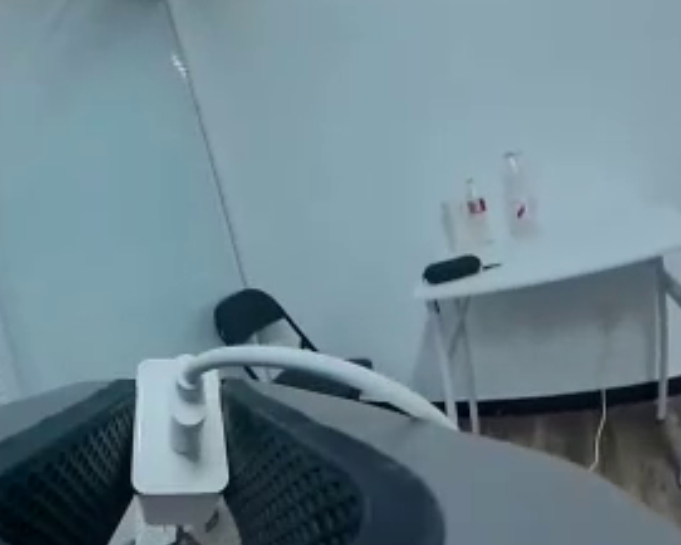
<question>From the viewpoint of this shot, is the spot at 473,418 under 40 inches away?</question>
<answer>No.</answer>
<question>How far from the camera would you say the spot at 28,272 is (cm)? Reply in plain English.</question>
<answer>Looking through the camera, the spot at 28,272 is about 87.0 centimeters away.</answer>
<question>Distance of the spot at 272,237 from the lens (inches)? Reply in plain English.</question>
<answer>The camera is separated from the spot at 272,237 by 73.1 inches.</answer>
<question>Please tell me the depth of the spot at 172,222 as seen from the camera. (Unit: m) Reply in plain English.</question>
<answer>The distance from the camera to the spot at 172,222 is 1.416 meters.</answer>
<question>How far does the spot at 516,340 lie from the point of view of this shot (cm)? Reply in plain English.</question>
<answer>The spot at 516,340 is at a depth of 165.6 centimeters.</answer>
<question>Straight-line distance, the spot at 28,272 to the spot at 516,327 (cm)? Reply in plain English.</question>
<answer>Straight-line distance, the spot at 28,272 to the spot at 516,327: 180.1 centimeters.</answer>
